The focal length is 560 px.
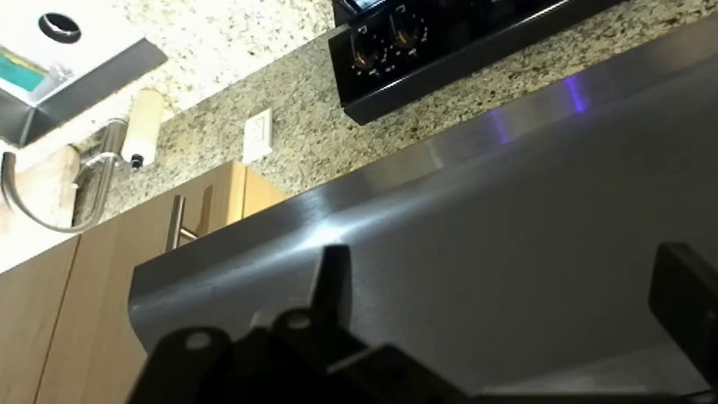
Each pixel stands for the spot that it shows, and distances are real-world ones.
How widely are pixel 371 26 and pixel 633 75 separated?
73.9cm

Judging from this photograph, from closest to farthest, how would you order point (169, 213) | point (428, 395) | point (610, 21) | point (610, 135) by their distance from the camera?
point (428, 395)
point (610, 135)
point (169, 213)
point (610, 21)

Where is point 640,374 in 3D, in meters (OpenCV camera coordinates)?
(0.161, 0.099, 0.311)

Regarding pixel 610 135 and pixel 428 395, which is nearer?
pixel 428 395

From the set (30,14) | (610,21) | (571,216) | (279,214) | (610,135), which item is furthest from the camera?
(30,14)

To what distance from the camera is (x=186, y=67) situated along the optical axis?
4.173ft

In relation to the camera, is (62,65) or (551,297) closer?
(551,297)

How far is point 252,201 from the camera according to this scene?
2.040 feet

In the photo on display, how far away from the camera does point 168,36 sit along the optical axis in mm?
1204

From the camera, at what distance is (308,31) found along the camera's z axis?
1200 millimetres

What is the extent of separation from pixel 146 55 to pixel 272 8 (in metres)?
0.357

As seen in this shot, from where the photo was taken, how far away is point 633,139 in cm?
23.4

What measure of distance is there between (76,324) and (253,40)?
750 mm

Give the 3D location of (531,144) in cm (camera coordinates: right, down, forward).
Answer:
(7.7, -2.6, 24.8)

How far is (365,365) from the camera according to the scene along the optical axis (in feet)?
0.304

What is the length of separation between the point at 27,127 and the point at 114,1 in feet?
1.809

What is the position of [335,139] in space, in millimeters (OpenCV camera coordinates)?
(-40, -112, 1016)

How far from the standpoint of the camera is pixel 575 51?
82.3 centimetres

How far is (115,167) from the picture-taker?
1388 millimetres

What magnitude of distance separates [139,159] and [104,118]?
0.229 metres

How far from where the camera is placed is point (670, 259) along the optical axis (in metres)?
0.145

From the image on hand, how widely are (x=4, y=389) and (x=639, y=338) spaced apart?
67.0 cm

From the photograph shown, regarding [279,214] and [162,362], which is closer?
[162,362]
